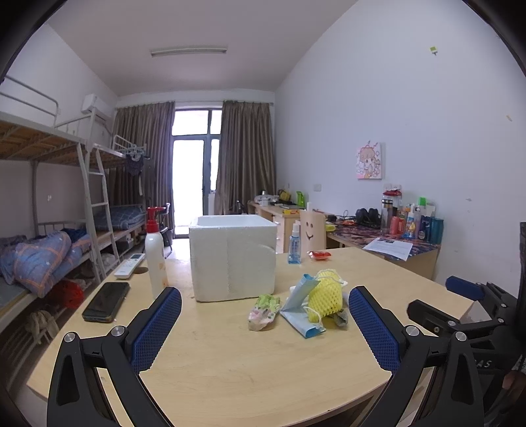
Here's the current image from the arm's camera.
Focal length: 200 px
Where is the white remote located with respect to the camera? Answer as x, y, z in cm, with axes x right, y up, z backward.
-39.2, -11.7, -46.3
